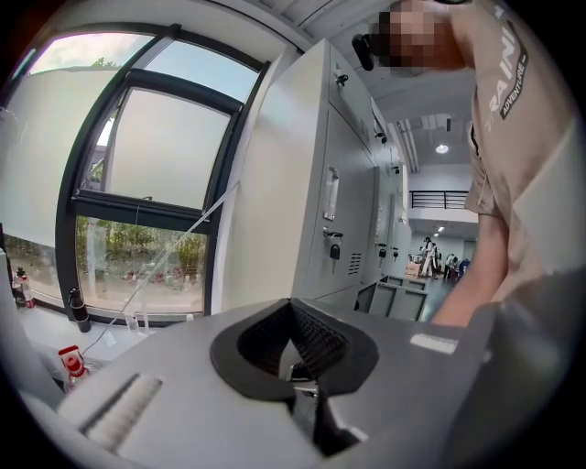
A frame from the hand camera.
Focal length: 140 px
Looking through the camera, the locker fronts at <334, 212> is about 273 mm away.
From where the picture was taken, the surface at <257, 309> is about 85 mm away.
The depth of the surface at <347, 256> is 329 mm.
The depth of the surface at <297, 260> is 219 mm.
